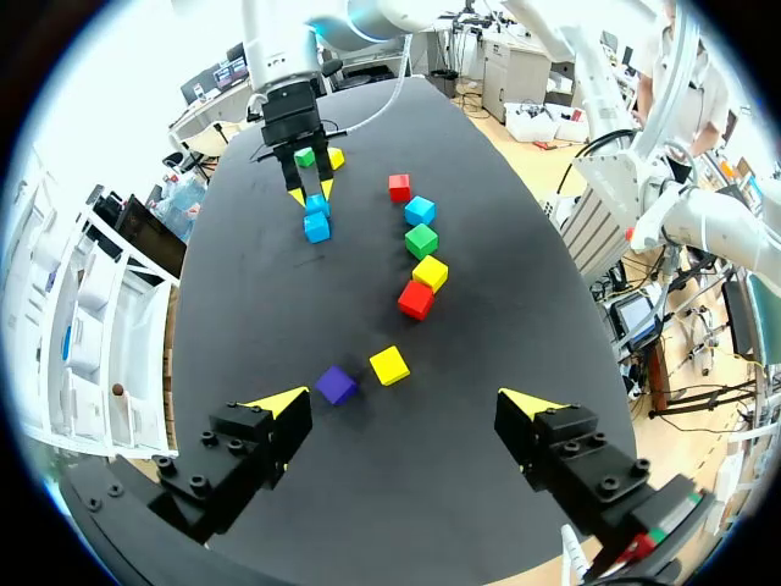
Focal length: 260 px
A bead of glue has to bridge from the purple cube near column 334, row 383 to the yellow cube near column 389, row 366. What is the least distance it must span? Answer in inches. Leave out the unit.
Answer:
0.9
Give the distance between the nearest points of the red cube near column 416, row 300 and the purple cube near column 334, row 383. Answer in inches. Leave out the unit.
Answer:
3.7
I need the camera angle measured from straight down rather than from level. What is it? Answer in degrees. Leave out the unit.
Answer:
26
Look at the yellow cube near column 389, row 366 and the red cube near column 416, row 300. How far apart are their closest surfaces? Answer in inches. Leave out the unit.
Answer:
1.6
